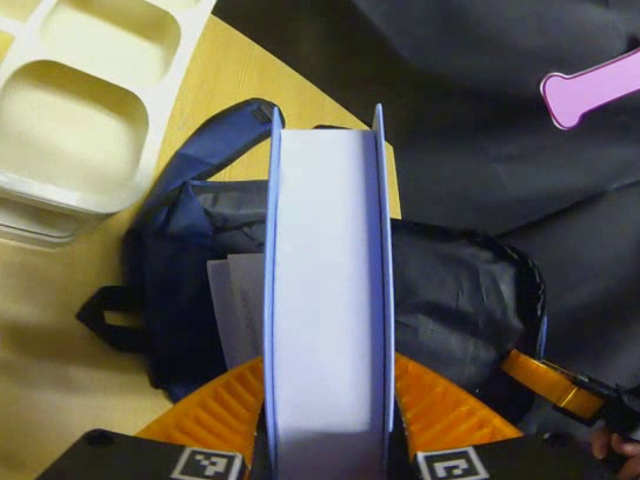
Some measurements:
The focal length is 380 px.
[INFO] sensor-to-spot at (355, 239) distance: 113 millimetres
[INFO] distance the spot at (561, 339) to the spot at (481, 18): 920 millimetres
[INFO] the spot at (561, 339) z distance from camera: 842 millimetres
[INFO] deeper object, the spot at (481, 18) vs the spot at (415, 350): The spot at (481, 18)
